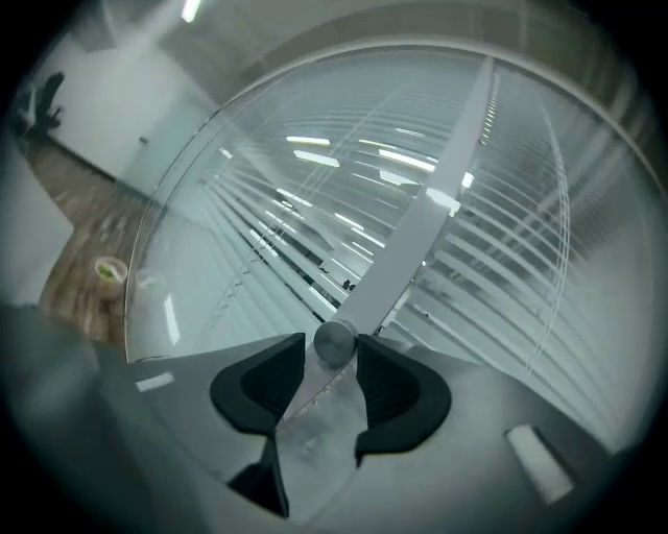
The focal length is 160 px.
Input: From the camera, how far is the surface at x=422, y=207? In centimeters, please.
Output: Roughly 12 cm.
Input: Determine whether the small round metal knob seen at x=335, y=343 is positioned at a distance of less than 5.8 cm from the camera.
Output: No.
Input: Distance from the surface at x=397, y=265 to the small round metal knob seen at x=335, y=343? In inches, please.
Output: Roughly 3 in.
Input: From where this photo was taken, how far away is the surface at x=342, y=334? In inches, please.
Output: Roughly 4 in.
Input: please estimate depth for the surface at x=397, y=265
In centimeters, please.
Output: Roughly 11 cm.
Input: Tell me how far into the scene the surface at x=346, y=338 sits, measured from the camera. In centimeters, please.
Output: Roughly 10 cm.
